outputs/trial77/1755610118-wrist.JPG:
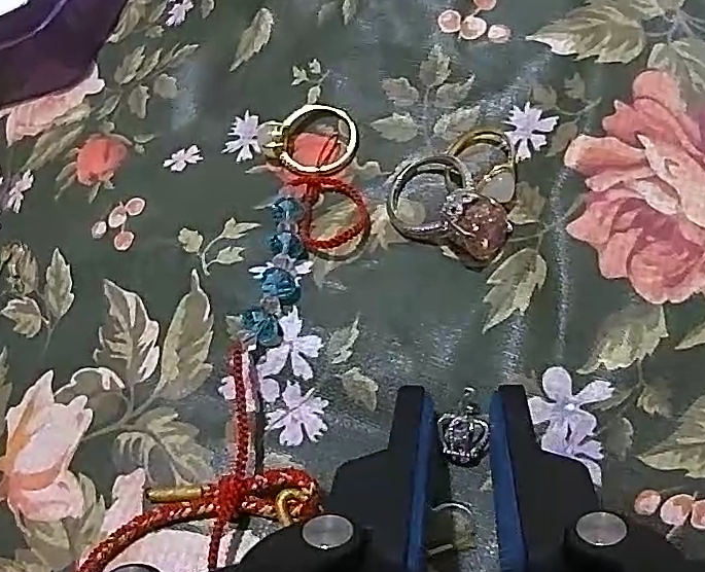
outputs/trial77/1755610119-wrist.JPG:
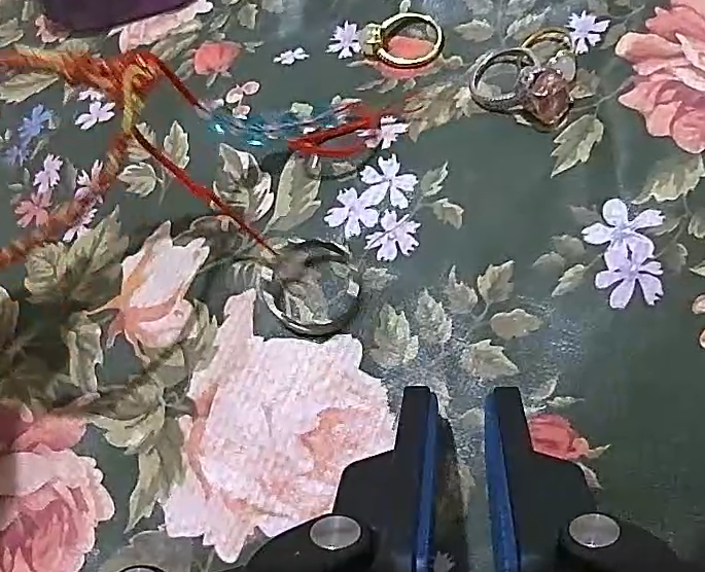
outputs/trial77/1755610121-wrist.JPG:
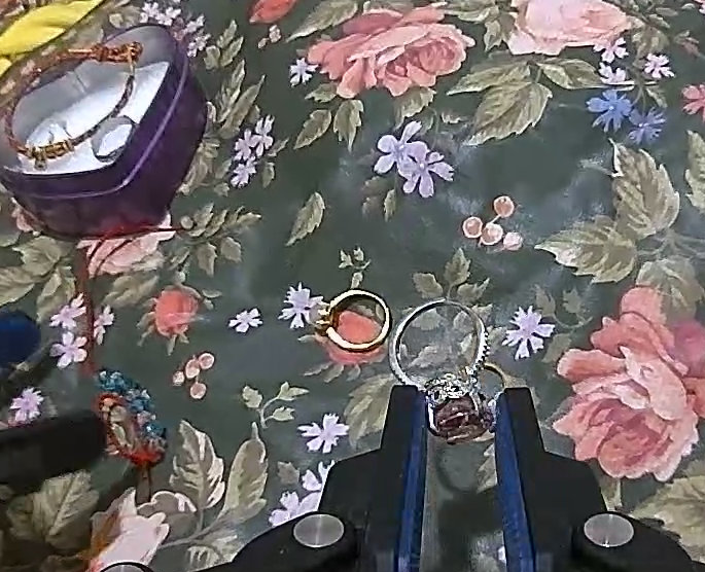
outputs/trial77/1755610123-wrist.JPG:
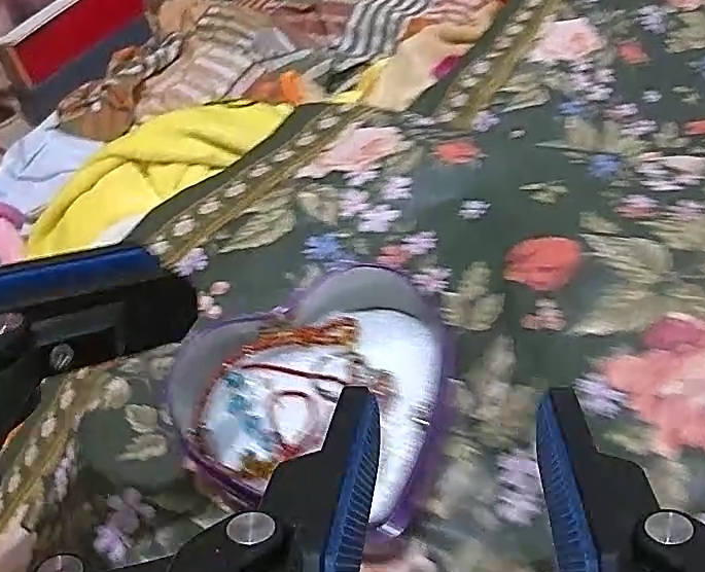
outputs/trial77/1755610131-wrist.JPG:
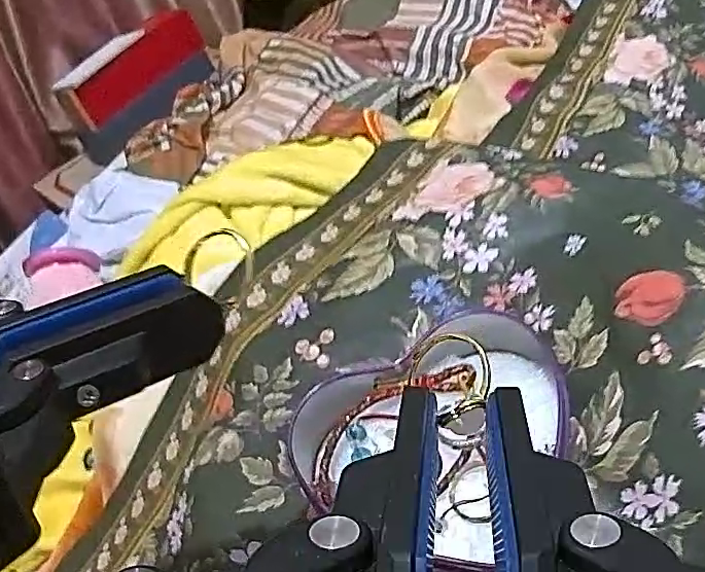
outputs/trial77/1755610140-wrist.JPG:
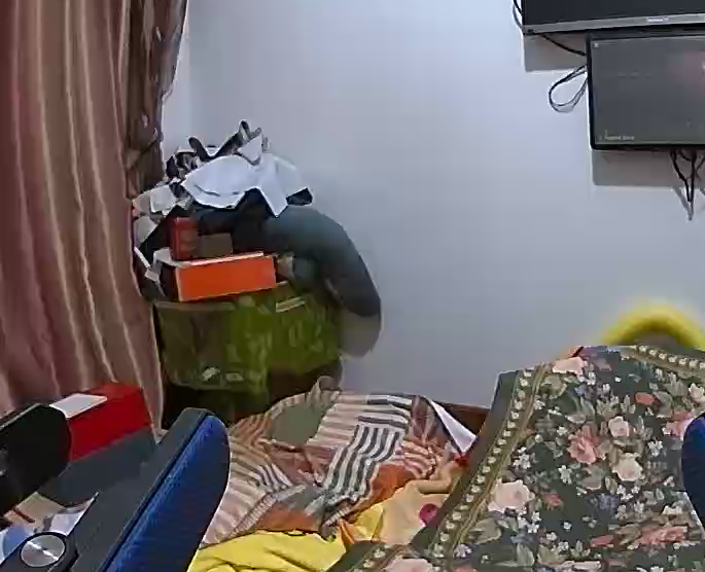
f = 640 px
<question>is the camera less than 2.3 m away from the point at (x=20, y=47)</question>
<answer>Yes</answer>
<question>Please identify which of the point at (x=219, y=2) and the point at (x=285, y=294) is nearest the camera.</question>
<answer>point at (x=285, y=294)</answer>
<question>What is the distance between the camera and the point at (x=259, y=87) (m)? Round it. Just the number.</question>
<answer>2.12</answer>
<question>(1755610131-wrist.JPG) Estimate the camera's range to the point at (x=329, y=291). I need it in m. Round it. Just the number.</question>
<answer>0.30</answer>
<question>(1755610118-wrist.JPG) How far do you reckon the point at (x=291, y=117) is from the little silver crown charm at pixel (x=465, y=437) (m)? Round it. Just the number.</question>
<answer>0.09</answer>
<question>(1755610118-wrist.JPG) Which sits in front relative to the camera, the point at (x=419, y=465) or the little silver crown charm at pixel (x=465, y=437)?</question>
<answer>point at (x=419, y=465)</answer>
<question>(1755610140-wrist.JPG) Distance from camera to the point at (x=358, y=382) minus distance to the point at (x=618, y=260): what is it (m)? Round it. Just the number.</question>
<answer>0.57</answer>
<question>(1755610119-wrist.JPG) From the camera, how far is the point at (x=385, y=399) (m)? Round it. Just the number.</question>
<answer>0.13</answer>
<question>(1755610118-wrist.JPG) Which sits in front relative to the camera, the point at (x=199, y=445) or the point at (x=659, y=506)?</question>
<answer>point at (x=659, y=506)</answer>
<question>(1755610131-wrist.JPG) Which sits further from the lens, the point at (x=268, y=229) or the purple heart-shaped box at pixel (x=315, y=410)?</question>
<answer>point at (x=268, y=229)</answer>
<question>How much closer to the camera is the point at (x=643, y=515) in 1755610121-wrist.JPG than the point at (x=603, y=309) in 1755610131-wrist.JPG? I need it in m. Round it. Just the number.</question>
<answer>0.10</answer>
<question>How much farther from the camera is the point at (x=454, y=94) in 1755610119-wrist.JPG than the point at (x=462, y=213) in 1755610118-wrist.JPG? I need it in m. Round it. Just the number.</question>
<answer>0.03</answer>
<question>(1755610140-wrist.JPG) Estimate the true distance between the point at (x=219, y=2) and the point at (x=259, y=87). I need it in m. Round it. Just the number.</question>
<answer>0.40</answer>
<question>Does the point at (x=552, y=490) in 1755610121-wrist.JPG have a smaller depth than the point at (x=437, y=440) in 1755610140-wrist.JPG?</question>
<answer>Yes</answer>
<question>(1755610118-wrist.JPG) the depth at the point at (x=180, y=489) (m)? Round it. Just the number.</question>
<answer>0.12</answer>
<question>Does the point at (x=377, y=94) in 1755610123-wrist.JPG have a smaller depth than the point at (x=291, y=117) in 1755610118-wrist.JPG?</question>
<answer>No</answer>
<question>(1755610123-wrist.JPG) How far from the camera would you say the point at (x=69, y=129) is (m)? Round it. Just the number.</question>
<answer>0.76</answer>
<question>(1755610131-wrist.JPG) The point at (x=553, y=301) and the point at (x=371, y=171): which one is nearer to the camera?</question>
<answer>point at (x=553, y=301)</answer>
